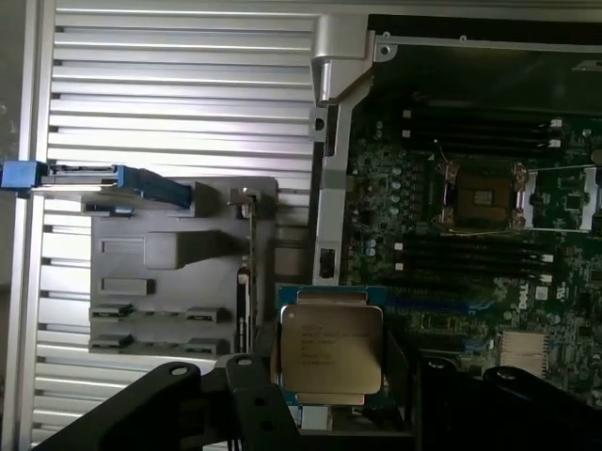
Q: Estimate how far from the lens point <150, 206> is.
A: About 40.7 cm
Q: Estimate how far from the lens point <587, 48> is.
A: About 23.7 cm
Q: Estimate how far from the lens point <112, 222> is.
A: About 43.0 cm
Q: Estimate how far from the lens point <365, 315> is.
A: About 13.8 cm
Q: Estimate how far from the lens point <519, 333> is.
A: About 37.6 cm
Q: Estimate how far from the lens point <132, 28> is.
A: About 43.7 cm
